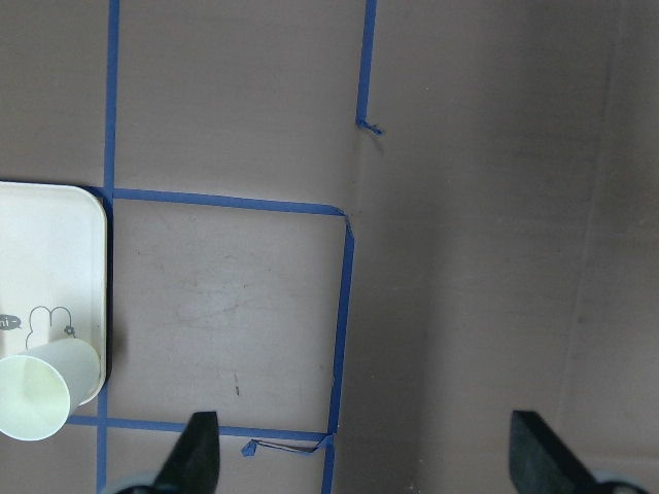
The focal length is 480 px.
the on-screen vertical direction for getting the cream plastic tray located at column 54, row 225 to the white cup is down
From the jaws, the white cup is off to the left as seen in the photo.
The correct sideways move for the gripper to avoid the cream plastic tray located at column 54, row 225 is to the right.
